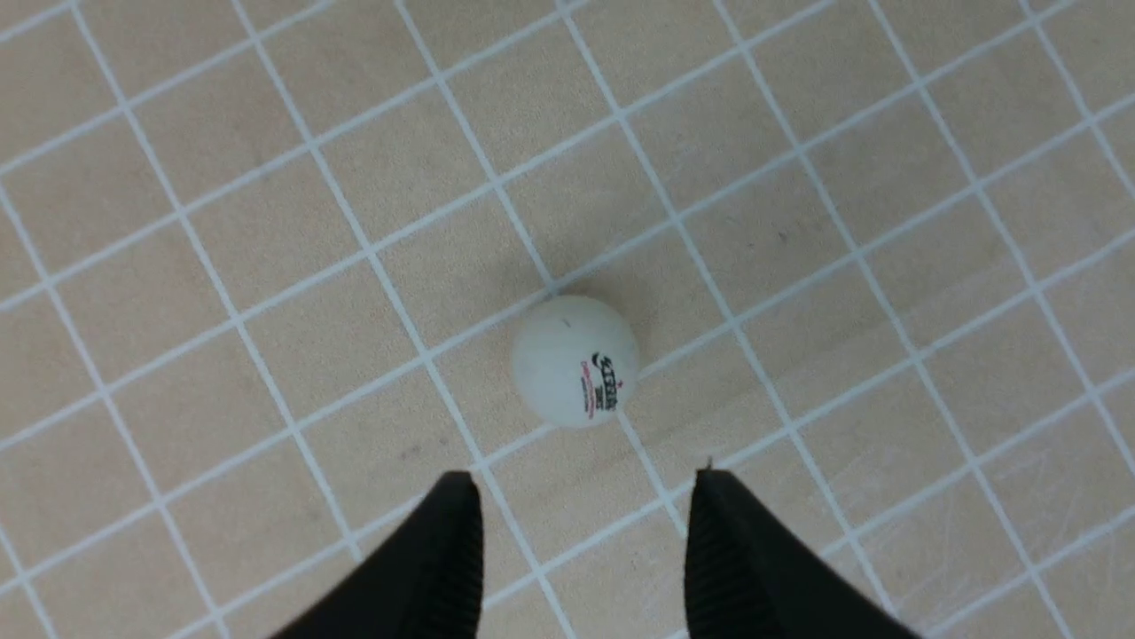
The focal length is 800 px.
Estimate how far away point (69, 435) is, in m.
0.257
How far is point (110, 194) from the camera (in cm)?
26.2
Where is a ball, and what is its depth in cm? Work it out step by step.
Position in the image: (573, 347)
Edge pixels: (575, 295), (575, 426)
Apparent size = 426 - 295 = 131 px
Real size ~ 3.8 cm
Distance from the camera = focal length * real size / apparent size = 800 * 3.8 / 131 = 23.2 cm
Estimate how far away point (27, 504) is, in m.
0.255
